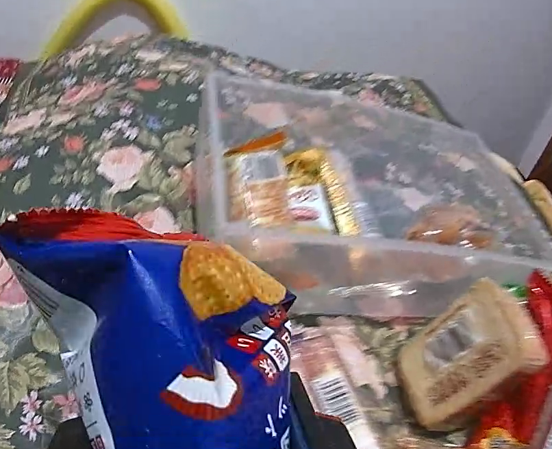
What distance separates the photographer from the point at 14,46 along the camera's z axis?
1.132m

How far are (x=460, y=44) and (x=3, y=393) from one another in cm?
190.9

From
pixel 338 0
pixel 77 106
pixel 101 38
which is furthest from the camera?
pixel 338 0

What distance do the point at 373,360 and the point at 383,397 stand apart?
26mm

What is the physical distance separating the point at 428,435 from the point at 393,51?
5.306 feet

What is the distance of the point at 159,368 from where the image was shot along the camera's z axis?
7.1 centimetres

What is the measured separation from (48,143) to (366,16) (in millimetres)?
1431

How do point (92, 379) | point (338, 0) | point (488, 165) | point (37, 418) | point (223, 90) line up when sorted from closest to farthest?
point (92, 379) → point (37, 418) → point (223, 90) → point (488, 165) → point (338, 0)

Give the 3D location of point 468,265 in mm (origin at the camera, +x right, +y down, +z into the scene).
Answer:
(117, 21, 234)

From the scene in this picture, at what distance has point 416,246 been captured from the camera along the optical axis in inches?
8.62

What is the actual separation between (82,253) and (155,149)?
0.875 ft

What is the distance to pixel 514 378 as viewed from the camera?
17.8cm

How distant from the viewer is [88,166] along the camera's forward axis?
295 mm

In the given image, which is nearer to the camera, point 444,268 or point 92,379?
point 92,379

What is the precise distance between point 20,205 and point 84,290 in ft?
0.724

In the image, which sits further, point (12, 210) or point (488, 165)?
point (488, 165)

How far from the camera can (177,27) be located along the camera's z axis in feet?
4.236

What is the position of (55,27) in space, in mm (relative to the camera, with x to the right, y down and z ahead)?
(-687, -682, 1147)

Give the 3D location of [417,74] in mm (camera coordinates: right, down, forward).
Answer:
(616, -642, 1650)

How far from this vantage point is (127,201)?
0.924 ft

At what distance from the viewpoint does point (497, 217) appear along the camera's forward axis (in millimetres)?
329

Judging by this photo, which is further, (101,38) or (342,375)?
(101,38)

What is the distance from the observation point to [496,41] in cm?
158.8
